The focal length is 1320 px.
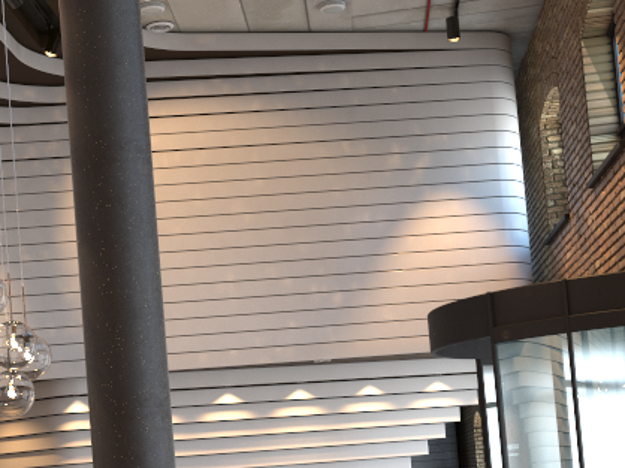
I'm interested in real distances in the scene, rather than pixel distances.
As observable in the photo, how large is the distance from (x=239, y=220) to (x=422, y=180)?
6.61 feet

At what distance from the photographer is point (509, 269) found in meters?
14.6

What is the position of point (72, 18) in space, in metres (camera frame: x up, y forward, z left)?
(0.98, 6.08, 1.09)

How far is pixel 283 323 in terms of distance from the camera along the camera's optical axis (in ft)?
46.1

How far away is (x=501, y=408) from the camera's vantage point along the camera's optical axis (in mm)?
10151

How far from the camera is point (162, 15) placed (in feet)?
44.0

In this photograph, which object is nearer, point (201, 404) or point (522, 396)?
point (522, 396)

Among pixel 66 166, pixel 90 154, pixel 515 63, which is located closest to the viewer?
pixel 90 154

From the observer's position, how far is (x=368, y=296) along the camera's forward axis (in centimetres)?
1425

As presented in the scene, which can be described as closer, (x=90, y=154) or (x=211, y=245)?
(x=90, y=154)

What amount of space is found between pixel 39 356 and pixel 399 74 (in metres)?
10.6

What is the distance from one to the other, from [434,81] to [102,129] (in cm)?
920

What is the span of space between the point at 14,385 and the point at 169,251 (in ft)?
31.3

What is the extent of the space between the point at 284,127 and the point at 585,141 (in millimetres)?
3355

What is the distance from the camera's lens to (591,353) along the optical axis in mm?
9793

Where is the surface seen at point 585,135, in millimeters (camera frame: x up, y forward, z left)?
(847, 12436, -2405)

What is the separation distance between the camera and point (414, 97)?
14.7 metres

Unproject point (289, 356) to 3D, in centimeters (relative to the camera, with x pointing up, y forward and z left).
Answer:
(-129, 1398, 24)

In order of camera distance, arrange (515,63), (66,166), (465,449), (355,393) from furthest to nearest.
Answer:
(465,449), (515,63), (355,393), (66,166)

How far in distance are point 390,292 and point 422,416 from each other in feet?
6.42

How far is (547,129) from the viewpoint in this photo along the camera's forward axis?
1539 centimetres

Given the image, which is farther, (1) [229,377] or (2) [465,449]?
(2) [465,449]

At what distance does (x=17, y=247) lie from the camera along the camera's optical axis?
1370cm
